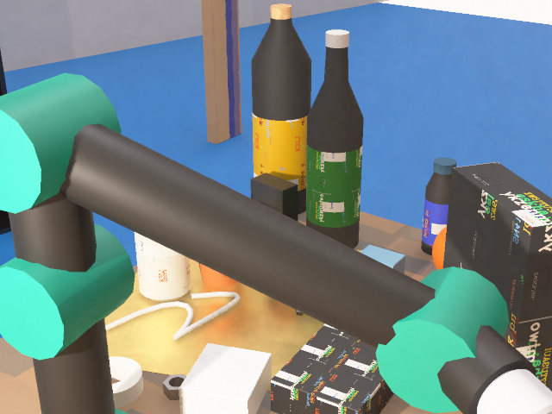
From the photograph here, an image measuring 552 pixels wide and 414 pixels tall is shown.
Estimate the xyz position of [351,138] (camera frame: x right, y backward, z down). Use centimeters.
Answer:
(9.9, -105.7, -9.0)

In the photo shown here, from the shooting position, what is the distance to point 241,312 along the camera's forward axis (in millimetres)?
987

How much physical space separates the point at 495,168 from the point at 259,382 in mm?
337

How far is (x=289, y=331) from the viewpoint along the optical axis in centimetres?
94.9

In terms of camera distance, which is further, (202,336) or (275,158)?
(275,158)

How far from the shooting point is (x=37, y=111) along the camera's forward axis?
0.565 meters

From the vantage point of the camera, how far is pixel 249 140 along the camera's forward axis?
10.700ft

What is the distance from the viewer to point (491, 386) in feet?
1.875

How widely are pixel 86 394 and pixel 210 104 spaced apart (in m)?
2.548

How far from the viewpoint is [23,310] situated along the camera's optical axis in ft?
2.050

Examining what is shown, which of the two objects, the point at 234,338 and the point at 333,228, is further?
the point at 333,228

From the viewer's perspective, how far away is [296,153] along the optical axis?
1194 millimetres

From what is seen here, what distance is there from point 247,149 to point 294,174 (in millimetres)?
1970

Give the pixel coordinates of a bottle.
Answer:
(335, 149)

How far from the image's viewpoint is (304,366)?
2.690ft

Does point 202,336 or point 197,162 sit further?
point 197,162

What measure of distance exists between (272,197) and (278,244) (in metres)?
0.542

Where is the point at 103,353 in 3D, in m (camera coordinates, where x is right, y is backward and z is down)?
(-0.146, -0.682, 0.124)
